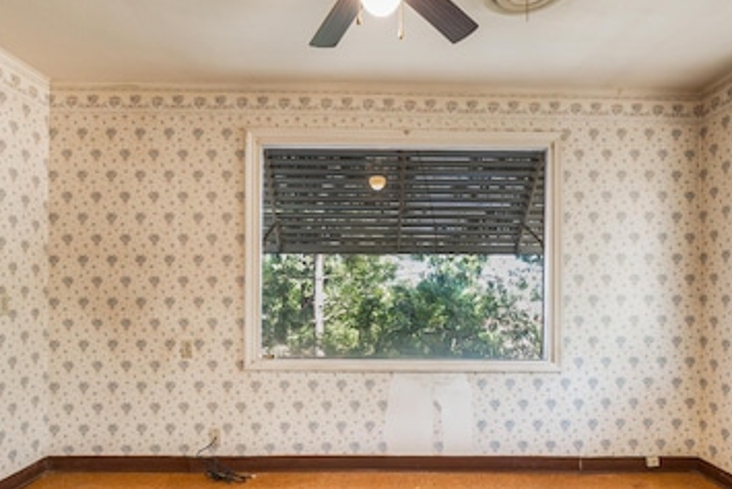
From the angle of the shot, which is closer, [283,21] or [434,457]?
[283,21]

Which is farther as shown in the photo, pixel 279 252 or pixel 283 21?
pixel 279 252

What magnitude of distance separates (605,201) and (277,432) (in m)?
2.88

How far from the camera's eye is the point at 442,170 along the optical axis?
361 cm

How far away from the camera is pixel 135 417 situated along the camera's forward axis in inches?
135

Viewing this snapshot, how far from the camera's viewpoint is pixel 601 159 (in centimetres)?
345

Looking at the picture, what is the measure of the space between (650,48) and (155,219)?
340cm

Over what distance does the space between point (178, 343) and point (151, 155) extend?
1.34 metres

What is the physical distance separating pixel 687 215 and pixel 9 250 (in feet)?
15.1

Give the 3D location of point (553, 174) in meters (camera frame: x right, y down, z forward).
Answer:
(1.37, -0.48, 3.46)

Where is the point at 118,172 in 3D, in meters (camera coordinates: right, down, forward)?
(-1.73, -0.47, 3.63)

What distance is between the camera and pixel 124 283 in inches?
140

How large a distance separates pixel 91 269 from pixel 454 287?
2.62m

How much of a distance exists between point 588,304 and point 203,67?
308 cm

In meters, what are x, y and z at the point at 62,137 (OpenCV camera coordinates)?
(-2.11, -0.71, 3.69)

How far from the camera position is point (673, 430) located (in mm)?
3173

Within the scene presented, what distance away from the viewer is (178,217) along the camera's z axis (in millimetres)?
3575

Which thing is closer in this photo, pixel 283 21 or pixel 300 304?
pixel 283 21

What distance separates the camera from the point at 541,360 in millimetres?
3361

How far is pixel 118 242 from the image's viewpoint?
3586 mm

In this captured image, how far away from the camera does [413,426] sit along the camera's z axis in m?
3.31
